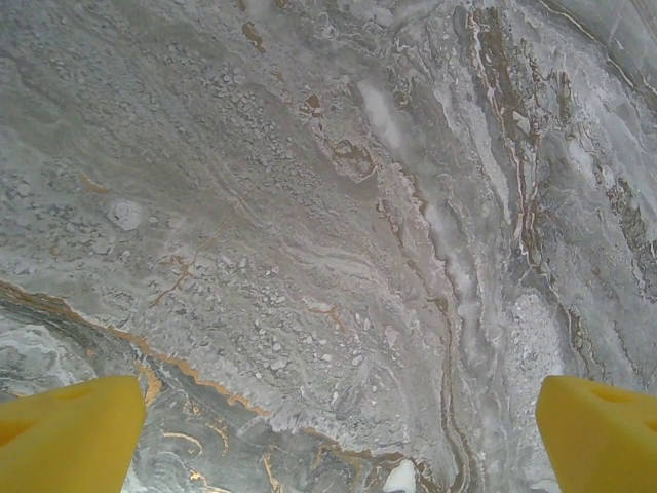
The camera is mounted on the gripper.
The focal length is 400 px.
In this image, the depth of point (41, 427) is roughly 66 millimetres.
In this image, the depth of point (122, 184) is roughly 136 millimetres.
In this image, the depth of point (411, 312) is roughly 198 millimetres.
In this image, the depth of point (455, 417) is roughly 217 millimetres.
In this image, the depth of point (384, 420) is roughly 195 millimetres.
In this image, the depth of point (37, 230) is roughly 126 millimetres.
